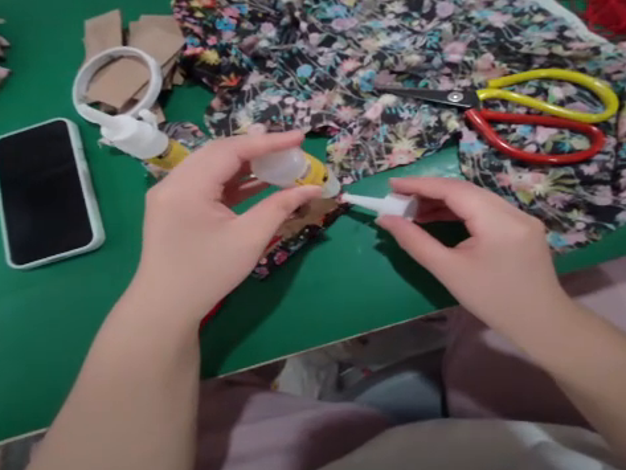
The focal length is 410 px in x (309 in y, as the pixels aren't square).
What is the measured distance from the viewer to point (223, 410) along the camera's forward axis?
366mm

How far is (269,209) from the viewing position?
20.8 centimetres

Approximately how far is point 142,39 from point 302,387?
3.043 feet

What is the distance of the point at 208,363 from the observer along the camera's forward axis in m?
0.29

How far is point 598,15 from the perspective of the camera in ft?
0.90

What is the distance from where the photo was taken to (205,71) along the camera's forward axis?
0.32 m

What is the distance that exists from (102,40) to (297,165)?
293 mm

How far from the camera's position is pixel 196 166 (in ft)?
0.60

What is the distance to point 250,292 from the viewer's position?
290 mm

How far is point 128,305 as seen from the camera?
0.21 m

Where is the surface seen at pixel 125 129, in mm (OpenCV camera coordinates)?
(-117, -88, 257)

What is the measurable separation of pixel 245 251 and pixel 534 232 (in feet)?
0.47

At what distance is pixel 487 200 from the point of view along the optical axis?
0.20 m

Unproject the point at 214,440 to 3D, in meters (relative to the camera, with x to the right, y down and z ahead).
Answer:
(-0.072, 0.199, 0.336)

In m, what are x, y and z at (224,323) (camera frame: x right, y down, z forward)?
(-0.058, 0.076, 0.290)
